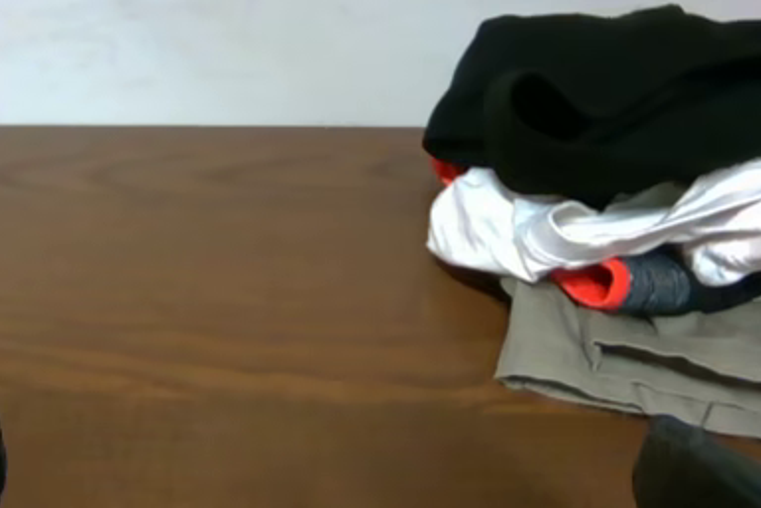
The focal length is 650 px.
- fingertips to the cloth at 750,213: 0.273 m
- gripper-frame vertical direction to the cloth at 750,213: down
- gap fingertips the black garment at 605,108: 0.264 m
